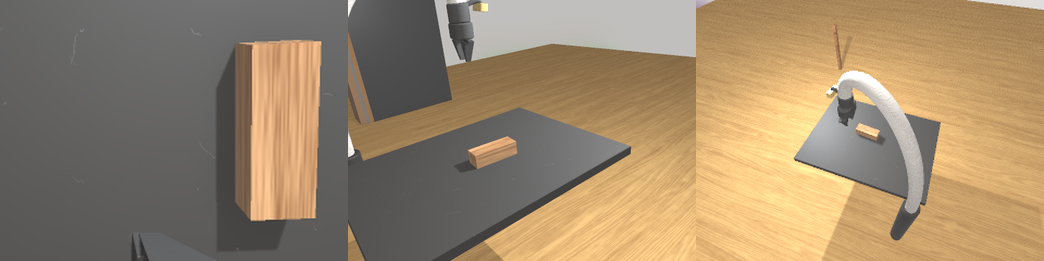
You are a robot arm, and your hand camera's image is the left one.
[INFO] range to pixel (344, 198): 18.1in
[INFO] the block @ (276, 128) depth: 15.4in
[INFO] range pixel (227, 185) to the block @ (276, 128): 3.0in
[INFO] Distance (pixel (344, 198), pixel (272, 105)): 5.1in
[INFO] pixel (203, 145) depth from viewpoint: 16.9in
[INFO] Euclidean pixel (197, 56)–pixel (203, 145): 3.0in
